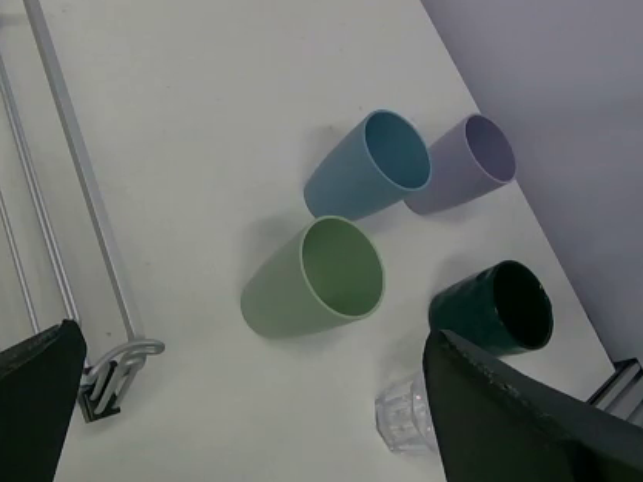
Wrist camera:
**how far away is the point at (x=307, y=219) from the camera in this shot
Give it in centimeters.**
57.3

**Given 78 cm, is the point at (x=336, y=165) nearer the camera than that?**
yes

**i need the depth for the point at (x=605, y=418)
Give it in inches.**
3.7

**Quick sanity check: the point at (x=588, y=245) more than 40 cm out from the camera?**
yes

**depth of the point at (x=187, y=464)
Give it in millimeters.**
412

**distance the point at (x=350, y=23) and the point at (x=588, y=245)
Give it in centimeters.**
42.7

